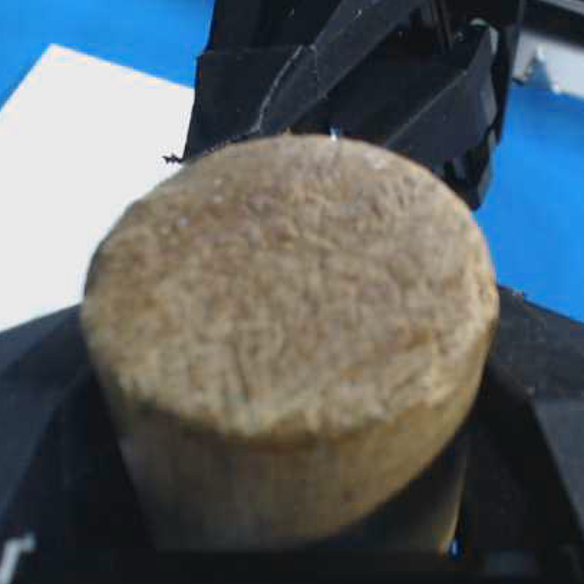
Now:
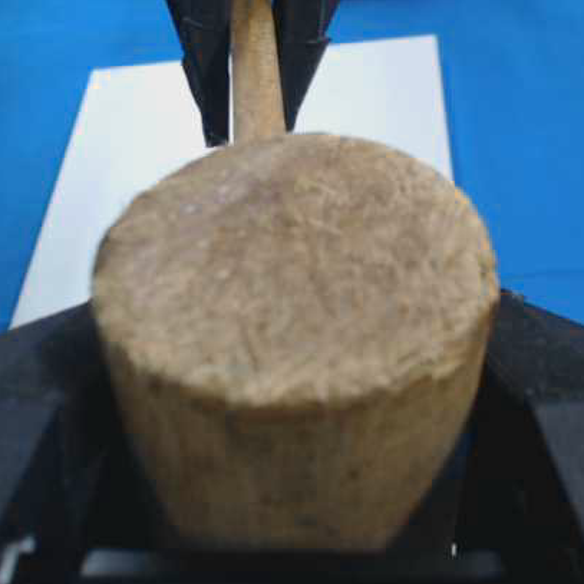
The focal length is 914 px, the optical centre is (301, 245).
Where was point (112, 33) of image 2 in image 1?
[80, 17]
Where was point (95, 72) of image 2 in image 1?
[52, 46]
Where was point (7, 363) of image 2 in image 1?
on the gripper
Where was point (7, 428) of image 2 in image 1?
on the gripper
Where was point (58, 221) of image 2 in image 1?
out of view
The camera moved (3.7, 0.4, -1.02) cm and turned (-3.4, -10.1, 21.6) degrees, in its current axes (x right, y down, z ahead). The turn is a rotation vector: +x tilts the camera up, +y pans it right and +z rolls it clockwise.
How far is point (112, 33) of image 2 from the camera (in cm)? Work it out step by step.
Match in image 1: (80, 17)
Lens distortion: small
Corrected for the turn = (80, 17) rotated by (3.4, 10.1, -21.6) degrees = (163, 35)
Disparity in x = 163 − 112 = 51 px
Pixels from centre = 163 − 301 = -138 px
Depth = (focal length × move right − pixels from centre × move ahead) ÷ disparity = (914 × 3.7 − (-138) × (-1.02)) ÷ 51 = (3381.8 − 140.76) ÷ 51 = 3241.04 ÷ 51 = 63.5 cm
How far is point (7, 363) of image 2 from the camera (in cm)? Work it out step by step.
Match in image 1: it moves with the camera, so can't triangulate
Depth ≈ 11.0 cm
